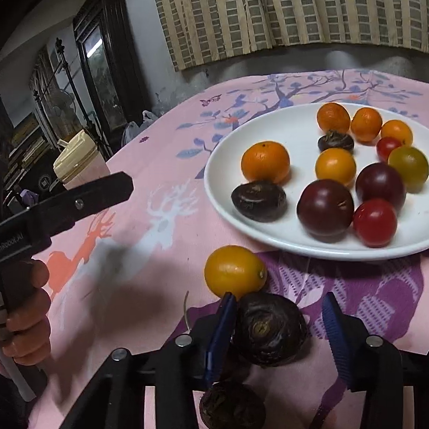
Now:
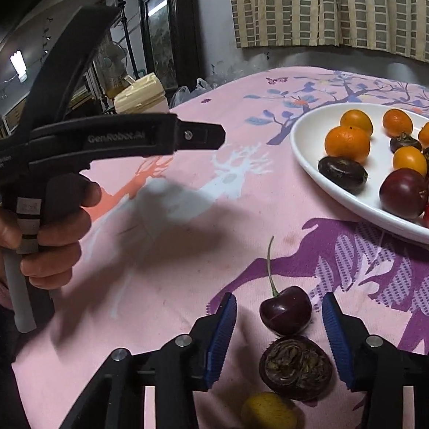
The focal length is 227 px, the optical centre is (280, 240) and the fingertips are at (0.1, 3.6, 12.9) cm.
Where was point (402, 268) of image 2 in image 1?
[334, 292]
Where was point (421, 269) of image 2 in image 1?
[358, 288]
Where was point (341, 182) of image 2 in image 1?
[255, 212]
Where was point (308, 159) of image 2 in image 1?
[219, 193]
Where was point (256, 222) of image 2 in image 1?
[185, 270]
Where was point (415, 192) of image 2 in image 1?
[334, 206]
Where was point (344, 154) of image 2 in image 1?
[261, 176]
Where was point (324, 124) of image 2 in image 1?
[246, 143]
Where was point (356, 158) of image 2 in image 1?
[275, 177]
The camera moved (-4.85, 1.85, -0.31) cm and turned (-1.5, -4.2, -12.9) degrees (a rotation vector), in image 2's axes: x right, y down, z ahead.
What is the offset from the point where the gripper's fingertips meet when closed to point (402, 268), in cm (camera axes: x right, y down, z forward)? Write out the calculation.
Match in image 1: (334, 292)
Lens distortion: too large to triangulate
Estimated depth ≈ 14.3 cm
Right of the camera ≈ 8.6 cm
Down from the camera ≈ 1.9 cm
Offset = (right, down, depth) − fingertips = (8.6, 1.9, 14.3) − (0.1, 3.6, 12.9) = (8.5, -1.7, 1.4) cm
Would closing now pinch that exact spot? no
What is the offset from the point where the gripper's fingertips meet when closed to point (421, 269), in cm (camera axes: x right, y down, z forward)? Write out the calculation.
Match in image 1: (358, 288)
Lens distortion: too large to triangulate
Estimated depth ≈ 14.1 cm
Right of the camera ≈ 10.2 cm
Down from the camera ≈ 2.1 cm
Offset = (right, down, depth) − fingertips = (10.2, 2.1, 14.1) − (0.1, 3.6, 12.9) = (10.1, -1.5, 1.2) cm
Would closing now pinch that exact spot? no
